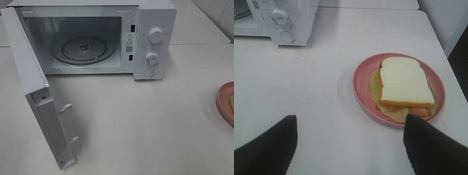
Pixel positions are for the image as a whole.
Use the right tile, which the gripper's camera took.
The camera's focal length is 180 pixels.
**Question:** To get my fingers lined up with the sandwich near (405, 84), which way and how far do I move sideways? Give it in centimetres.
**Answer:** 12.1 cm right

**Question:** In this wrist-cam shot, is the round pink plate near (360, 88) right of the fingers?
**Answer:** Yes

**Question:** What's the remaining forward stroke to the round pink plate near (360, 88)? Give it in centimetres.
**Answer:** 29.4 cm

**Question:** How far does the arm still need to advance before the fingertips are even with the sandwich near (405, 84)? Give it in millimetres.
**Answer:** 255 mm

